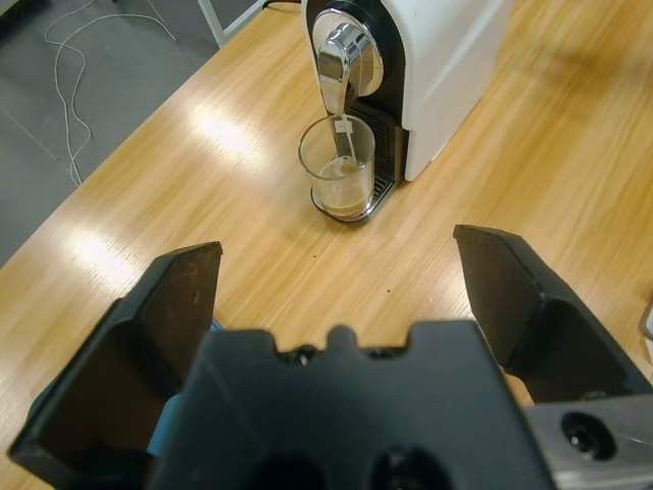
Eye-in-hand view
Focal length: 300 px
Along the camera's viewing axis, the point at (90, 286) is 39.5 centimeters out.
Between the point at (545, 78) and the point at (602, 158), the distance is 13.7 centimeters.
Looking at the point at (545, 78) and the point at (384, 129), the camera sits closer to the point at (384, 129).
